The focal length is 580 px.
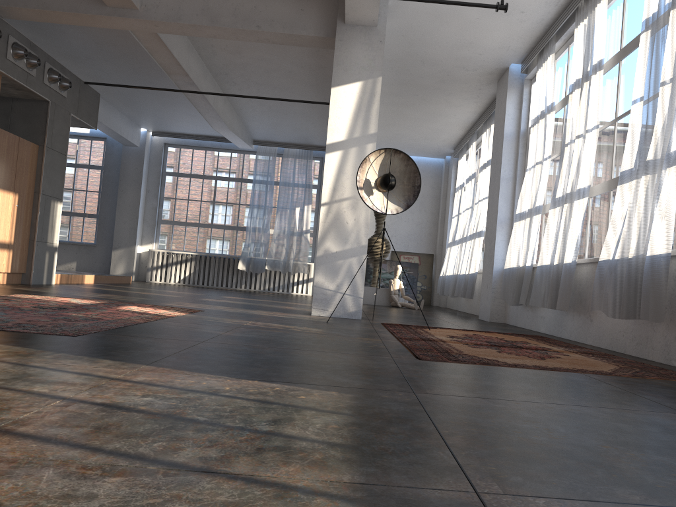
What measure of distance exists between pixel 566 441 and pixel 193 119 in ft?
44.7

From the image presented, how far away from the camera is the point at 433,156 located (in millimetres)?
15633

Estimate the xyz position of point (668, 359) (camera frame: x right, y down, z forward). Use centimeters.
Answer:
(231, 70, 441)

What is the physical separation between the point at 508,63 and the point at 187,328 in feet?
22.7

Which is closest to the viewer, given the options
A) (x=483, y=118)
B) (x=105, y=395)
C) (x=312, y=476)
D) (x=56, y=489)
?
(x=56, y=489)

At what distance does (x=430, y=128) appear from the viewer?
12914mm

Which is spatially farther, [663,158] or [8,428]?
[663,158]

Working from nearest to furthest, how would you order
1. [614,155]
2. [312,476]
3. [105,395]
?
[312,476] → [105,395] → [614,155]

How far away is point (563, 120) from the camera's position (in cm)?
744

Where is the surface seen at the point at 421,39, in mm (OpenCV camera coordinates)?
(836, -3241, 8372)

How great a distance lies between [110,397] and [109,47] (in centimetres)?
949

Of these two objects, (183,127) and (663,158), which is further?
(183,127)

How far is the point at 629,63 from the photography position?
5744 mm

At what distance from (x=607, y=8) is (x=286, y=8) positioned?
3674mm

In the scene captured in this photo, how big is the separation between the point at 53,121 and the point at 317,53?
162 inches

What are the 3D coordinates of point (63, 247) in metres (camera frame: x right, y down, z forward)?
(-7.96, -0.49, 15.54)

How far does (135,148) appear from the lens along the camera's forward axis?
15.3 metres

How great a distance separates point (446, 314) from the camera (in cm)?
1041

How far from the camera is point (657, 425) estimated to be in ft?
6.79

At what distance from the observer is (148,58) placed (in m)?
10.0

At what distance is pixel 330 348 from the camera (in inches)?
142

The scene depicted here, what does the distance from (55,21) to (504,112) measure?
20.9ft

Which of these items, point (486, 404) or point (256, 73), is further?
point (256, 73)
